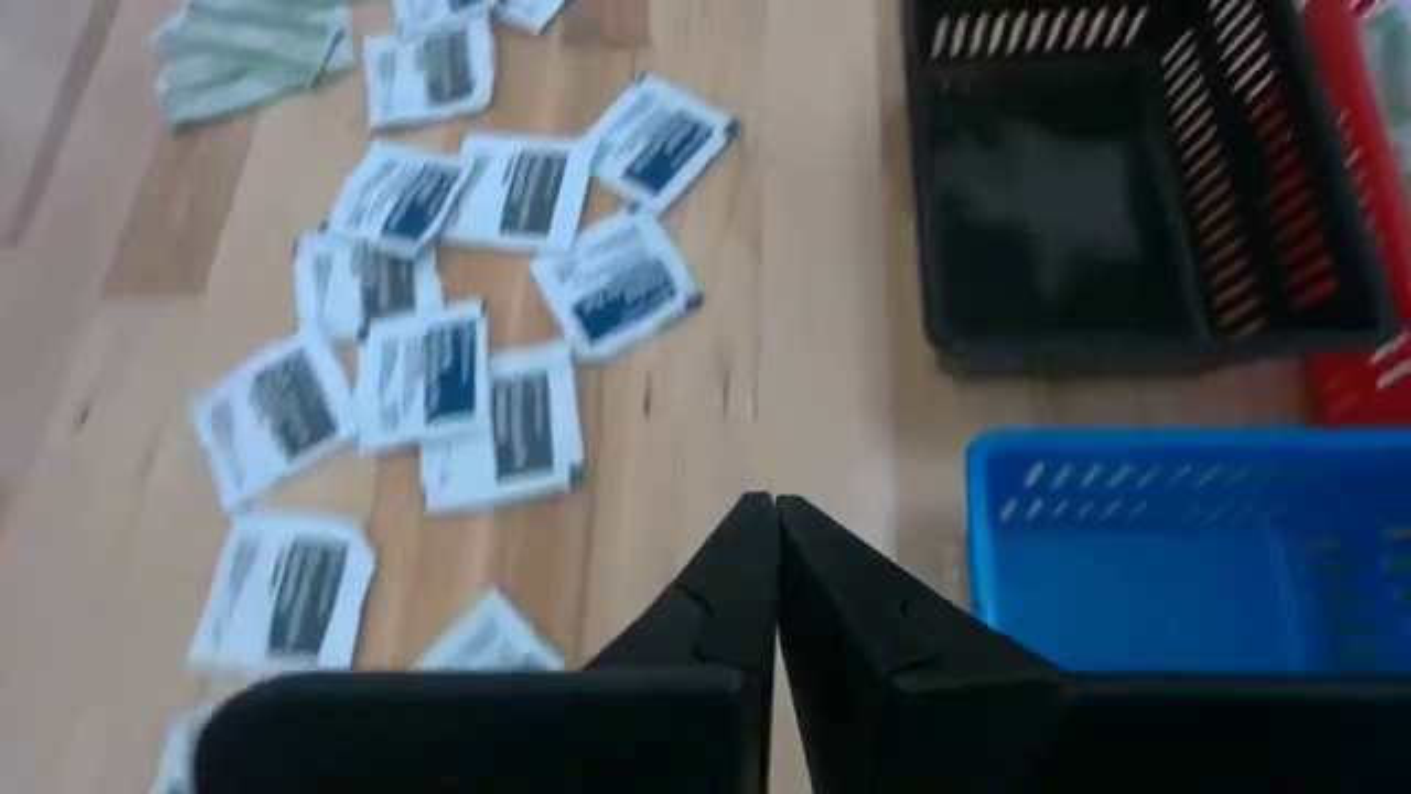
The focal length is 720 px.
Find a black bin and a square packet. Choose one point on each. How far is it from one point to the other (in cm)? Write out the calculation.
Black bin: at (1143, 234), depth ≈ 24.4 cm
Square packet: at (276, 420), depth ≈ 25.5 cm
Offset in the image plane ≈ 31.0 cm
Depth offset = 25.5 - 24.4 = 1.1 cm
Total distance = sqrt(offset in the image plane^2 + depth offset^2) = sqrt(31.0^2 + 1.1^2) = 31.0 cm
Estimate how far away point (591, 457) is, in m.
0.240
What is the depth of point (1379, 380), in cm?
19.2
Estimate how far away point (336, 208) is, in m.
0.284
